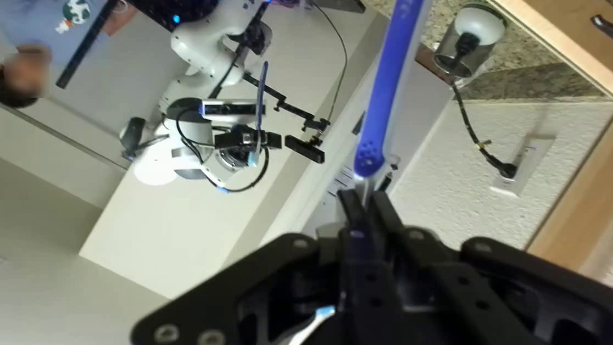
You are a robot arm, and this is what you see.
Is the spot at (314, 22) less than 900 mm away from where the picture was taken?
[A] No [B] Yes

A

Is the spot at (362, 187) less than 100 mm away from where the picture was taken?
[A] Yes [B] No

B

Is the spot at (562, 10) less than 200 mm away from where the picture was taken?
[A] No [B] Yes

A

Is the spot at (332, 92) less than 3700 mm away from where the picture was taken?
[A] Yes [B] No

A

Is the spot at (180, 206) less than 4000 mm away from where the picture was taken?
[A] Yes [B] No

A

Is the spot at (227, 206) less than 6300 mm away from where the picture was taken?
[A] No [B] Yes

B

